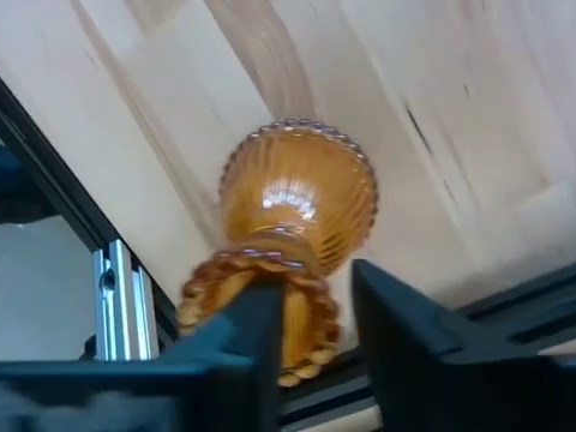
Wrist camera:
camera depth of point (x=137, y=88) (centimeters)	16.6
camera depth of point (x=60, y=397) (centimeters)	3.4
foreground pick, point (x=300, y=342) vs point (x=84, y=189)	point (x=300, y=342)
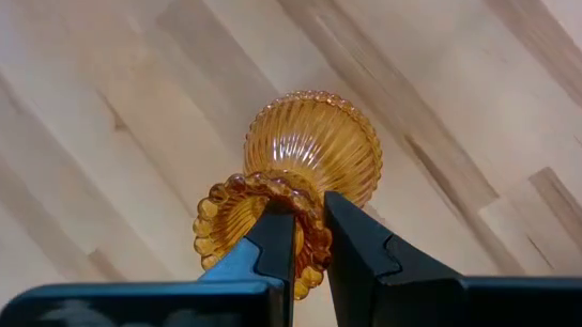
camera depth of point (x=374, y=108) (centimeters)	19.4
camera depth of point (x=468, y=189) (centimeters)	19.8
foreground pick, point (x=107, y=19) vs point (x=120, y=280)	point (x=107, y=19)
